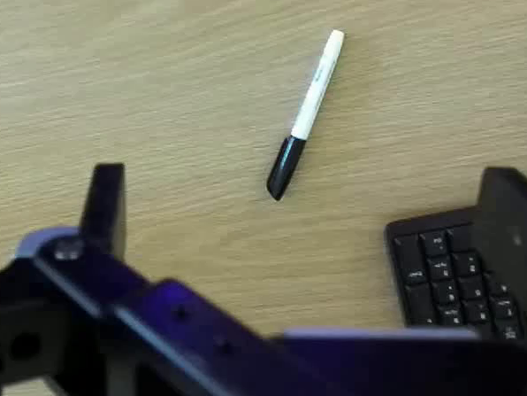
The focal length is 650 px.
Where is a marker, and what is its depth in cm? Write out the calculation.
Location: (309, 111)
Opposite edges: (272, 195), (340, 31)
Size in pixels = √((340 - 272)² + (195 - 31)²) = 178 px
Physical size ≈ 13.9 cm
Depth = focal length × physical size / size in pixels = 650 × 13.9 / 178 = 50.8 cm
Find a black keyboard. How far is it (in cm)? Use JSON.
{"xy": [454, 294], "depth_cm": 50.2}
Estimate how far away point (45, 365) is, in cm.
11.5
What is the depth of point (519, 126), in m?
0.493
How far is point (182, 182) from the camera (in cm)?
53.8
